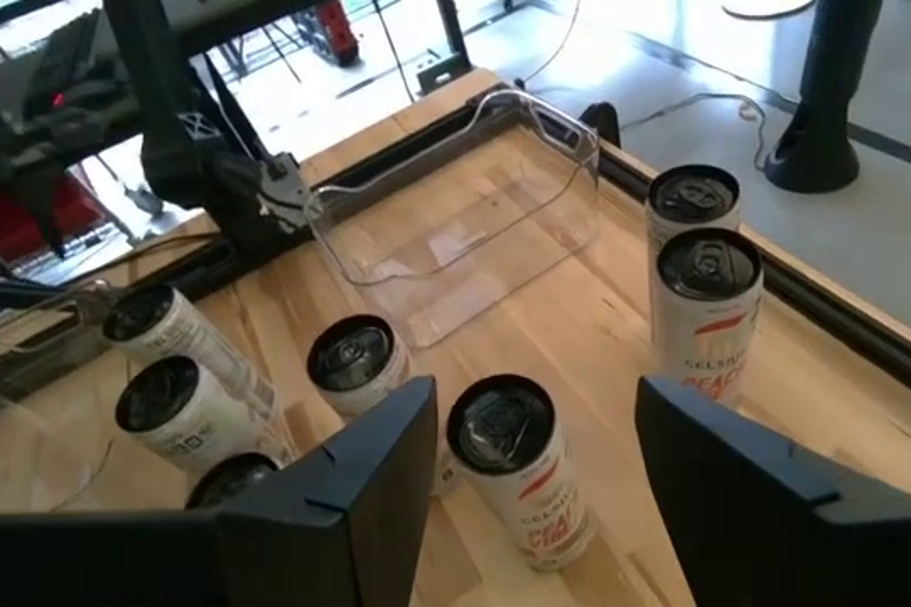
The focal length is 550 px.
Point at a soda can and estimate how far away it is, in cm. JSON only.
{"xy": [694, 191], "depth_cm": 33.8}
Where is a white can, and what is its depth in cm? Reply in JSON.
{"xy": [157, 327], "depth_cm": 37.8}
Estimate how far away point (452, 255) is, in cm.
58.4
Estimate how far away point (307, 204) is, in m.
0.675
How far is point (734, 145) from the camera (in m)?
1.911
